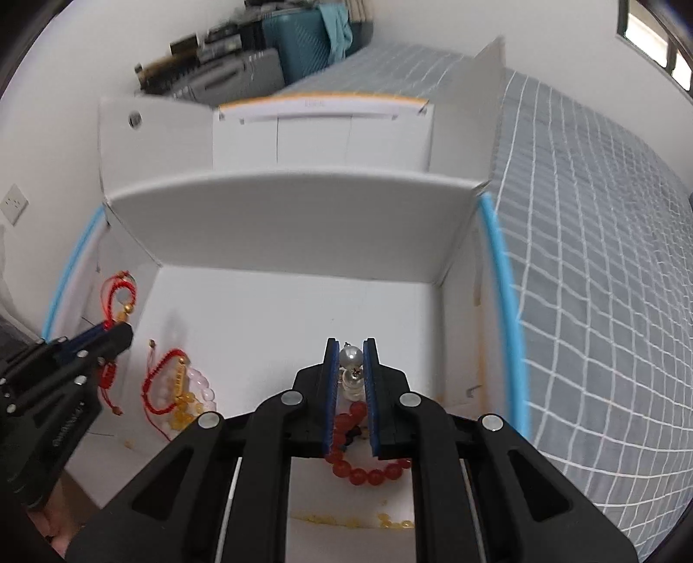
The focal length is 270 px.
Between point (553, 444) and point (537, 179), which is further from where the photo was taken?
point (537, 179)

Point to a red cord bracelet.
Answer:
[117,298]

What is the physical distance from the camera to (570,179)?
36.8 cm

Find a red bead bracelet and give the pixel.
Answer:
[368, 474]

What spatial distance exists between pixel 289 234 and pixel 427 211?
4.16 inches

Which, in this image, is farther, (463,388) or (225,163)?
(225,163)

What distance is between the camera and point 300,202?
6.82 inches

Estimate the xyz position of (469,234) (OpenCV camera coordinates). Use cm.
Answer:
(7.7, -3.2, 16.5)

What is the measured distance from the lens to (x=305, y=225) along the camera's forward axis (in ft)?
0.64

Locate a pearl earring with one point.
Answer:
(350, 356)

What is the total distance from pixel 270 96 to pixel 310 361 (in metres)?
0.79

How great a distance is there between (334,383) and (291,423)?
0.075 feet

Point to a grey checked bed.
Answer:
[606,259]

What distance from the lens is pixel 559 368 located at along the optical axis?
189mm

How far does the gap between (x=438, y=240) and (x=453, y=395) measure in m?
0.11

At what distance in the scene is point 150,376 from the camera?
191mm

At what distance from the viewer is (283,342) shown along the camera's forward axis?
220mm

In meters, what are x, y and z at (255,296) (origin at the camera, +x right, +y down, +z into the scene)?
(-0.094, 0.014, 0.243)

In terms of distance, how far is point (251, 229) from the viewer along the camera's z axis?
0.20 meters

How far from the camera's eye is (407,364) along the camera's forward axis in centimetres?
20.8

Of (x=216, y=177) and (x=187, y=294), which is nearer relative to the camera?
(x=216, y=177)
